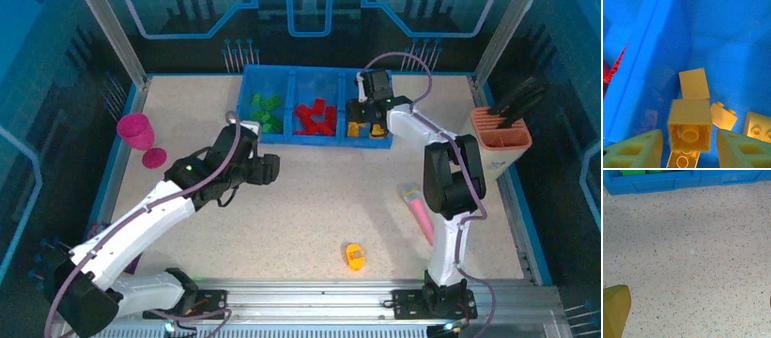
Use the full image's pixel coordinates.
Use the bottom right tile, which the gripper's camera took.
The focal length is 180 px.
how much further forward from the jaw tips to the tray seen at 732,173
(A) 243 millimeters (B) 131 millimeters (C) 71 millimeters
A
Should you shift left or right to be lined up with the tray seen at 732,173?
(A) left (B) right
B
